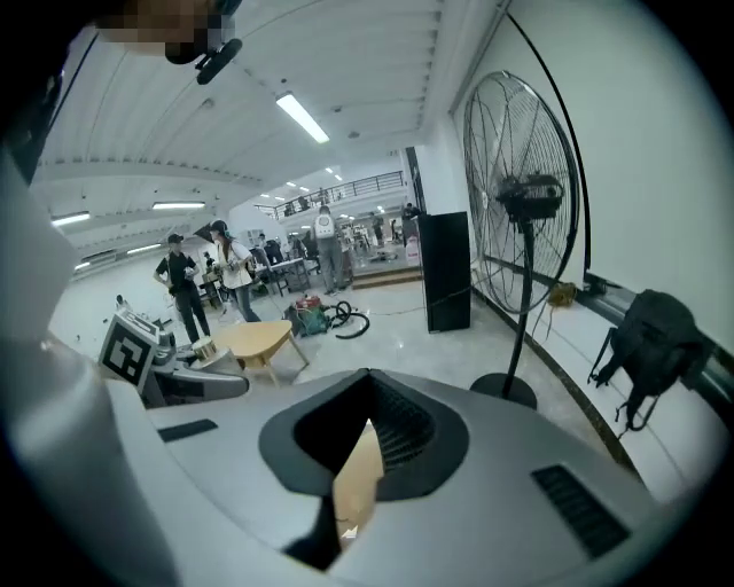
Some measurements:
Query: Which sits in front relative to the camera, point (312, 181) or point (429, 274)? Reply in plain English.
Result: The nearer one is point (429, 274).
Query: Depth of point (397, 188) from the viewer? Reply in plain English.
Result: About 4.45 meters.
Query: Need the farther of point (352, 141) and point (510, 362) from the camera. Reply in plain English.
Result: That would be point (352, 141).
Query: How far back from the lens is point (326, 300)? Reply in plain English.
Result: About 3.04 meters.
